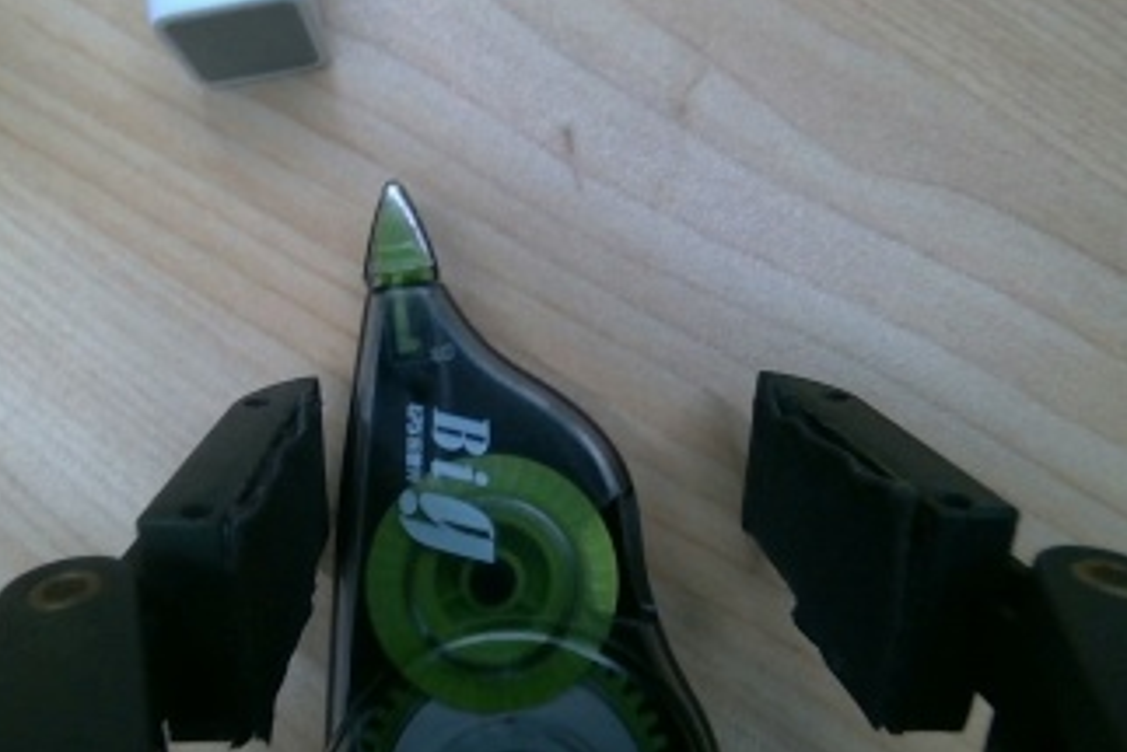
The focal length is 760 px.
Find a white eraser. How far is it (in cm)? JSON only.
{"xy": [232, 8], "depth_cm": 9.4}
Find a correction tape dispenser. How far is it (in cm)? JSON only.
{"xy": [488, 568], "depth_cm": 9.1}
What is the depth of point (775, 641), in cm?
10.7
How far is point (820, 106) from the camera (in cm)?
11.3
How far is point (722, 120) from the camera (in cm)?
11.3
